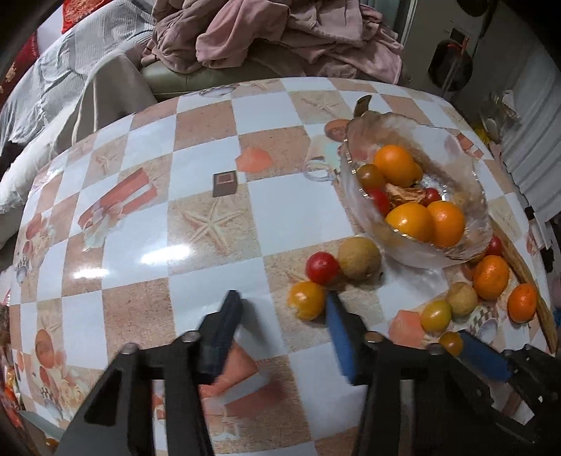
Operator: The brown longan at (359, 256) or the surface at (275, 85), farther from camera?
Robot: The surface at (275, 85) lies farther out.
Operator: Order the surface at (136, 86) and the surface at (369, 254) by distance to the camera: which is closest?
Robot: It looks like the surface at (369, 254) is nearer.
Operator: Please determine how far apart the yellow tomato at (306, 299) and the red tomato at (322, 267) are.
Robot: I'd say 2.1 cm.
